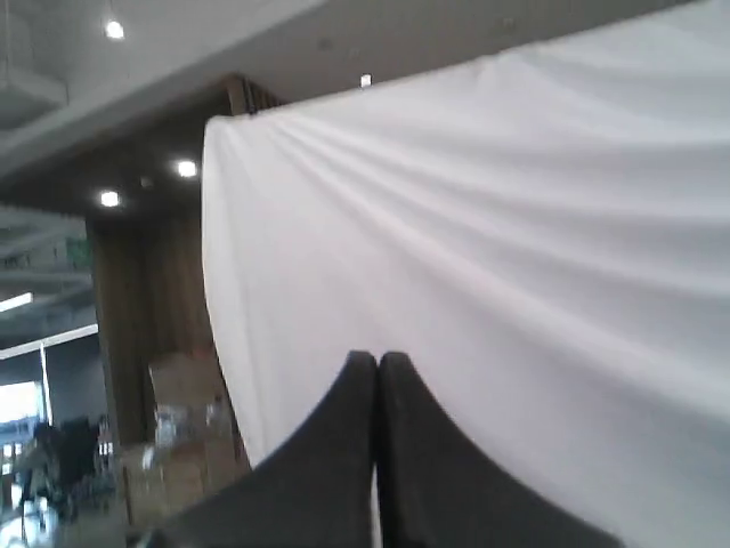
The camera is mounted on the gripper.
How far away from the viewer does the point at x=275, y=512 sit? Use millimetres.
62 millimetres
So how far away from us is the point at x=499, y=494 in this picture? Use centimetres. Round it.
7 centimetres
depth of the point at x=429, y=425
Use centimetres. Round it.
9 centimetres
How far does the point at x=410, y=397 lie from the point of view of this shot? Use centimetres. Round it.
10 centimetres
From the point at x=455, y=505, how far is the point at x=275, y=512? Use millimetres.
20 millimetres
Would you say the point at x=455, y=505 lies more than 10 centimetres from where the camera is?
No
